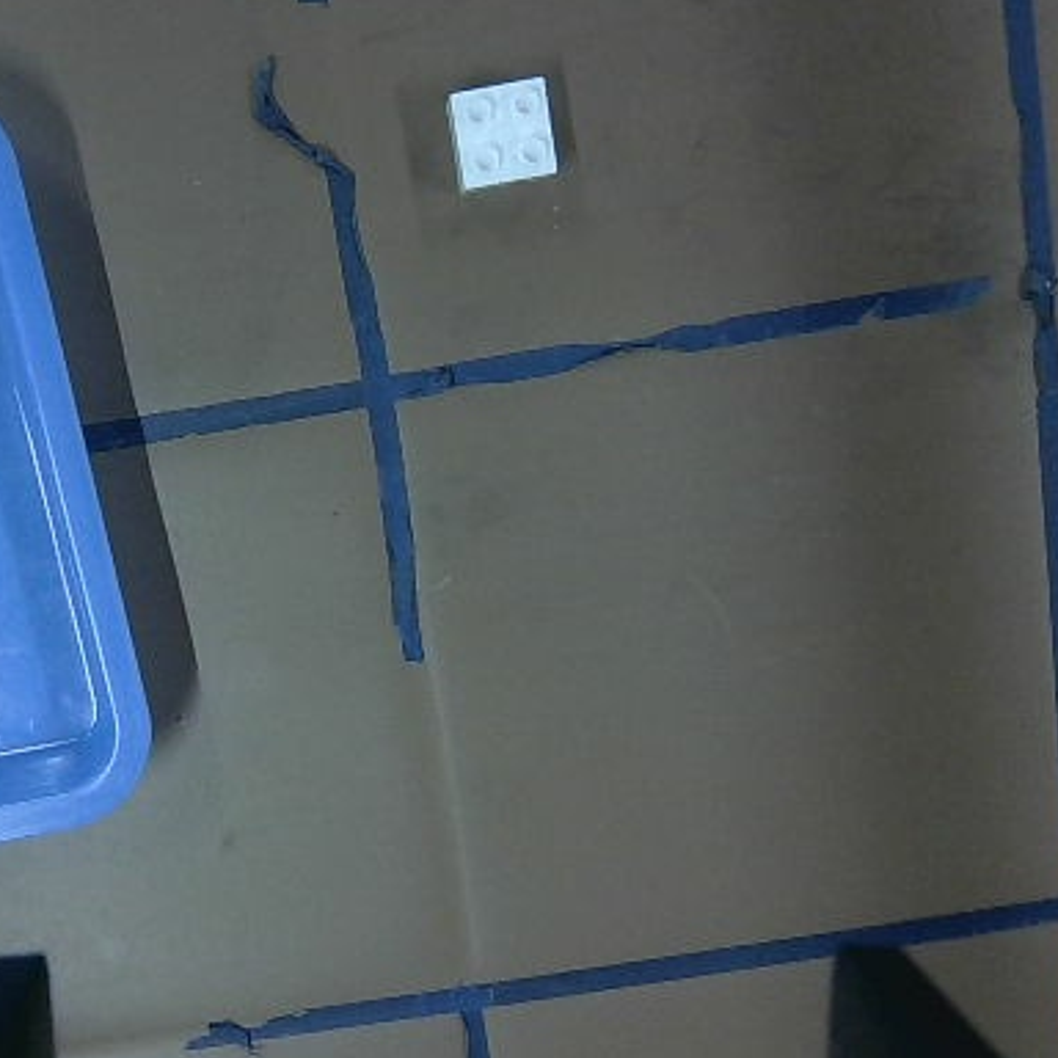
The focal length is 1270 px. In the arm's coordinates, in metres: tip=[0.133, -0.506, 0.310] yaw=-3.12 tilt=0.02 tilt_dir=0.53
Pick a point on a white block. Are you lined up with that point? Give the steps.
White block: at (502, 128)
Going straight down, the gripper lands at: (391, 584)
Gap right in the image ≈ 0.038 m
Gap up in the image ≈ 0.158 m
Image right, in the arm's axes = (cos(yaw), sin(yaw)) = (cos(-3.12), sin(-3.12)) = (-1.000, -0.022)
Image up, in the arm's axes = (-sin(yaw), cos(yaw)) = (0.022, -1.000)
Move = gap right · image right + gap up · image up = 0.038 · (-1.000, -0.022) + 0.158 · (0.022, -1.000) = (-0.035, -0.159) m
Goal = tip + move = (0.133, -0.506) + (-0.035, -0.159) = (0.098, -0.665) m
Length of the move = √((-0.035)² + (-0.159)²) = 0.163 m
Lined up (within 0.02 m)? 0.163 ≥ 0.02, so no
